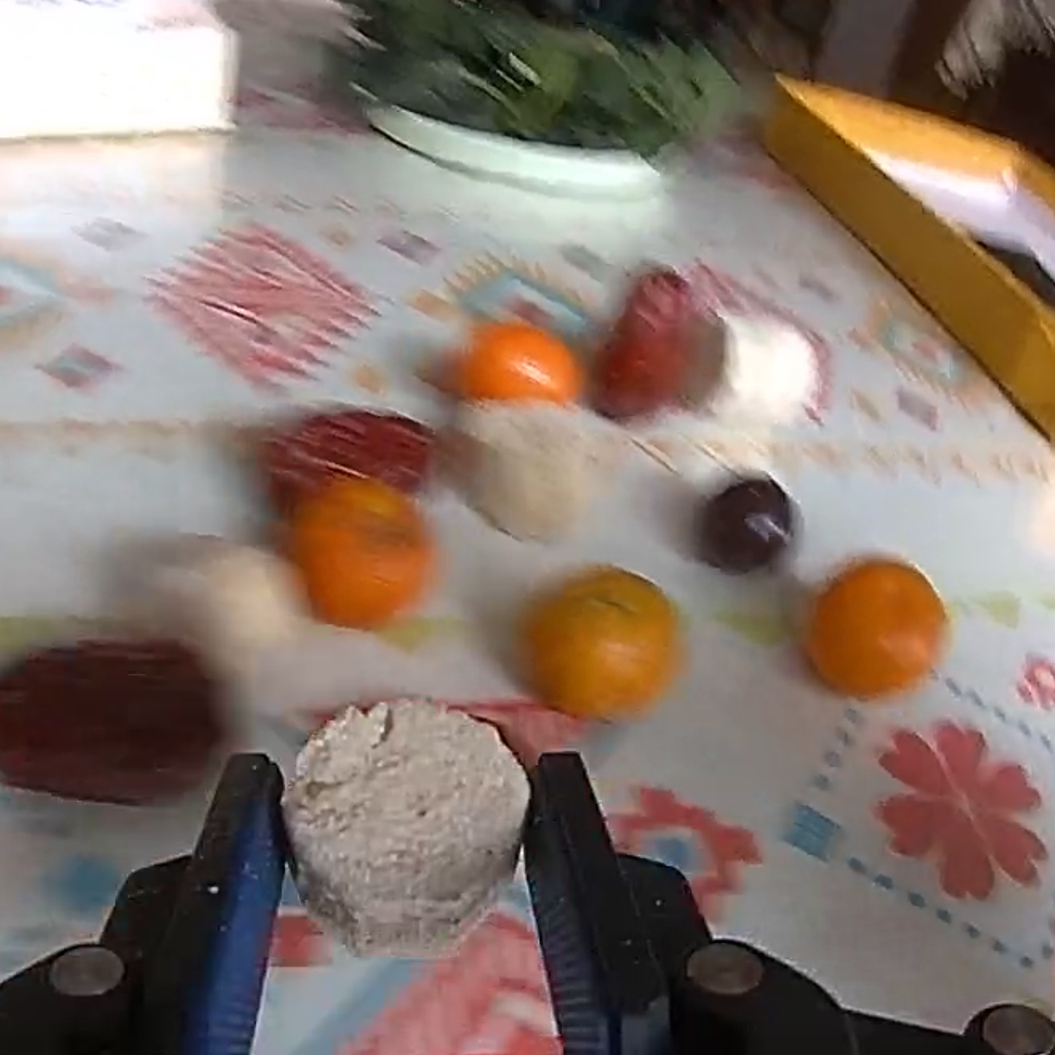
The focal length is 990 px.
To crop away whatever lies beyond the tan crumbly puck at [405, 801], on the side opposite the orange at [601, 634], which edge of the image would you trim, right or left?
left
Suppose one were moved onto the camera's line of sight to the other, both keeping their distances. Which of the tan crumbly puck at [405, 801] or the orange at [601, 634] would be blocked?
the orange
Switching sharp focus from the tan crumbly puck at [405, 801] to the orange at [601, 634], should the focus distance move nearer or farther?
farther
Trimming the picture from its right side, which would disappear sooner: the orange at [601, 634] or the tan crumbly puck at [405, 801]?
the orange
